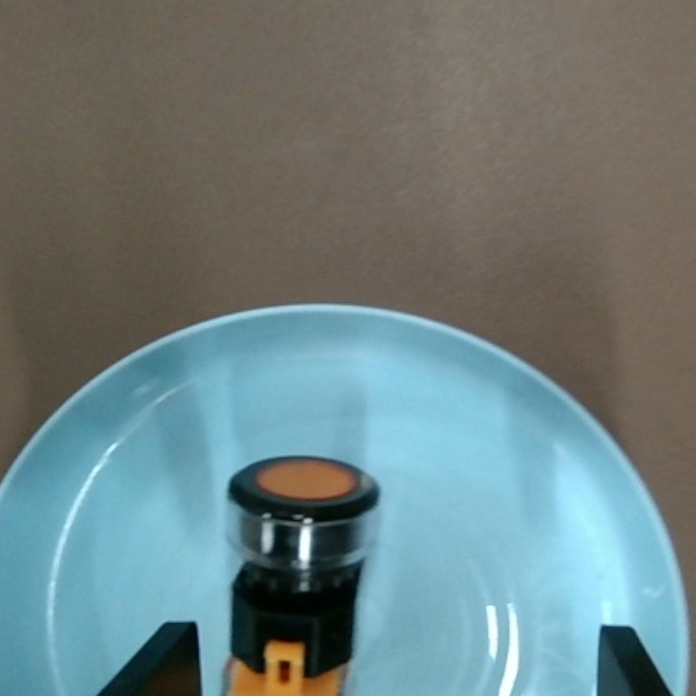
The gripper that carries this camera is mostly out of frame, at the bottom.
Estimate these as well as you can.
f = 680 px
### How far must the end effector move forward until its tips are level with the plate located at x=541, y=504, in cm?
About 2.3 centimeters.

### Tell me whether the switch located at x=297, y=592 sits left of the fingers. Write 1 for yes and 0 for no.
1

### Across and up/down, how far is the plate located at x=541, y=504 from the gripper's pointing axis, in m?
Move 0.038 meters right and 0.034 meters up.

